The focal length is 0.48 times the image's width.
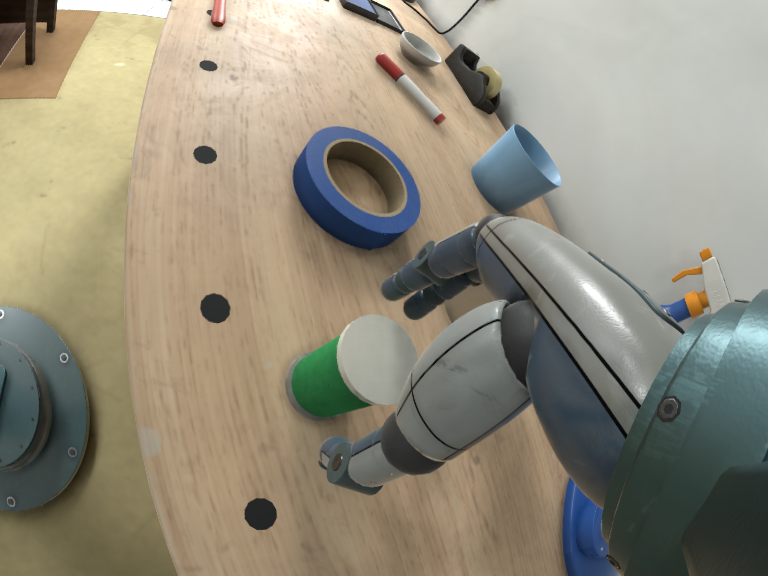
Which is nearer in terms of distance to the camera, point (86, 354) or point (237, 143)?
point (237, 143)

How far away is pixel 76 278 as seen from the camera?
80.7 cm

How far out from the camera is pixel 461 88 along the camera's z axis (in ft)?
2.03

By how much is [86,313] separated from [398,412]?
3.616 ft

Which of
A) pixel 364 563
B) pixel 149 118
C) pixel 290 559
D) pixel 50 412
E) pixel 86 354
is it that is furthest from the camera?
pixel 86 354

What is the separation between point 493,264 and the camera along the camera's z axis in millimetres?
102

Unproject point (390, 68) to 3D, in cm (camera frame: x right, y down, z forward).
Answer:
(0.9, -30.8, 44.8)

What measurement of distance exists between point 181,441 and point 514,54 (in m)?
0.82

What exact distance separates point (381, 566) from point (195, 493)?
12.3 centimetres

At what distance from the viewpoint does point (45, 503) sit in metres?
0.52

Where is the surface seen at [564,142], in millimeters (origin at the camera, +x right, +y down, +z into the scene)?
(325, -262, 566)

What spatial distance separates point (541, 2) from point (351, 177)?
655 mm

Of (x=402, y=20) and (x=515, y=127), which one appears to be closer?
(x=515, y=127)

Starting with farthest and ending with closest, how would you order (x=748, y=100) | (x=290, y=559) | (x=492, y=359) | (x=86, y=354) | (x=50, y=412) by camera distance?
(x=86, y=354), (x=50, y=412), (x=748, y=100), (x=290, y=559), (x=492, y=359)

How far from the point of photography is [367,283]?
0.28 m

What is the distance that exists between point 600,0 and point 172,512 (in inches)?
35.11

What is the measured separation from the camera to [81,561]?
1.661 ft

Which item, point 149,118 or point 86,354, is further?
point 86,354

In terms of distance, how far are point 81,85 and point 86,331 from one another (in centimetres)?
107.8

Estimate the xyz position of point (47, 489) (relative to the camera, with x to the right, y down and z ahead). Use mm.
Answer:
(-821, 492, 518)

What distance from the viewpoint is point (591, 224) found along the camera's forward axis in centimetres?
54.1

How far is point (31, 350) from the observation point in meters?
0.62

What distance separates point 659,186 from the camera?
441mm
